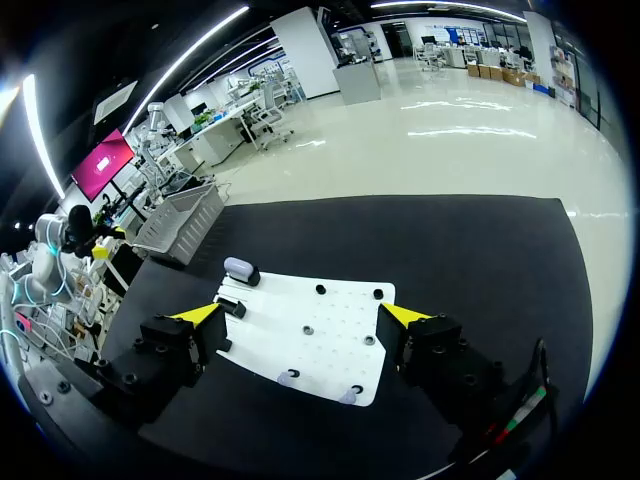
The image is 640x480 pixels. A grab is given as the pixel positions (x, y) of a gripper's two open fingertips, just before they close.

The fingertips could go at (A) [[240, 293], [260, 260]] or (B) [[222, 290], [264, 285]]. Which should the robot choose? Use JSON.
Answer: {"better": "A", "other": "slips"}

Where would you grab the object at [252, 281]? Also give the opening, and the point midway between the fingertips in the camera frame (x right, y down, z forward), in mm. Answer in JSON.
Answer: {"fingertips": [[233, 292], [258, 258]], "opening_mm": 75, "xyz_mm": [-105, 71, 344]}

